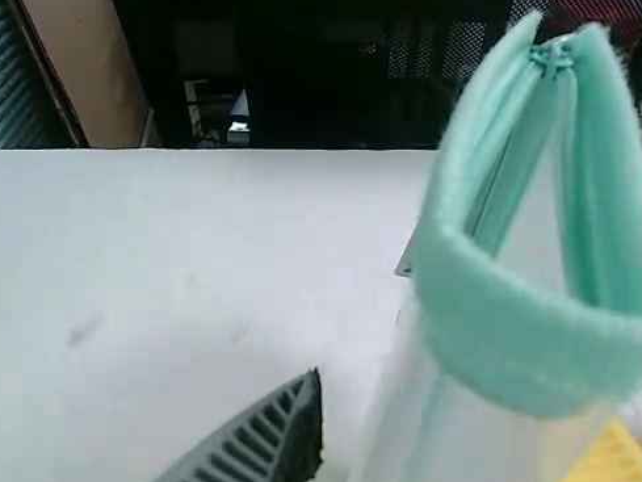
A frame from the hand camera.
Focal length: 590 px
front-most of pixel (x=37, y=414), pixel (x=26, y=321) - Pixel (x=37, y=414).
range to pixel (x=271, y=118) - 26.8 inches.
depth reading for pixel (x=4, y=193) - 17.7 inches.
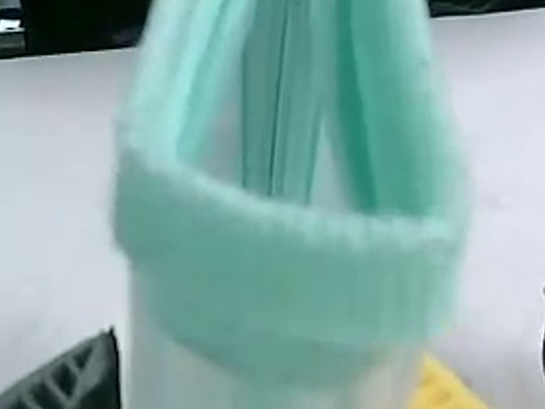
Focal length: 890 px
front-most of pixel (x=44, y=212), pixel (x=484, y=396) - Pixel (x=484, y=396).
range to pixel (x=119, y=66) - 19.1 inches.
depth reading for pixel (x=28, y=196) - 15.6 inches.
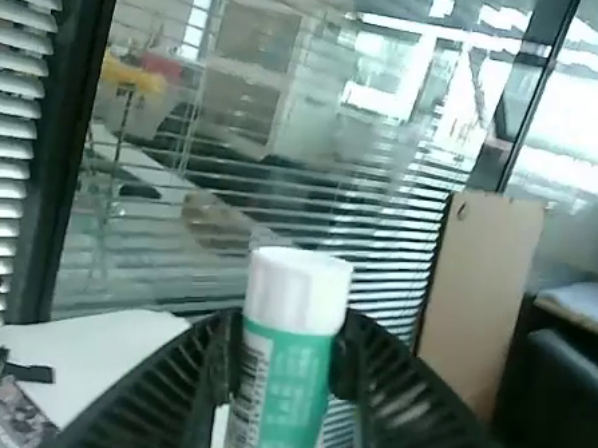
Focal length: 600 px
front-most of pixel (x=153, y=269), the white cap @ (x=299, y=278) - The white cap @ (x=299, y=278).
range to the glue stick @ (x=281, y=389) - 4.8 inches.
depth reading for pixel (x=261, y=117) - 32.1 inches.
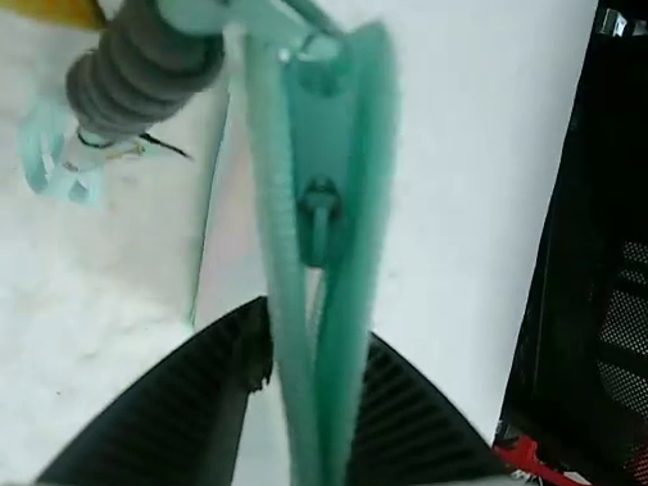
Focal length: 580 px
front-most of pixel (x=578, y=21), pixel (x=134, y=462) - Pixel (x=134, y=462).
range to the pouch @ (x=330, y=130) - 4.2 inches.
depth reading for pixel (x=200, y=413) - 4.0 inches.
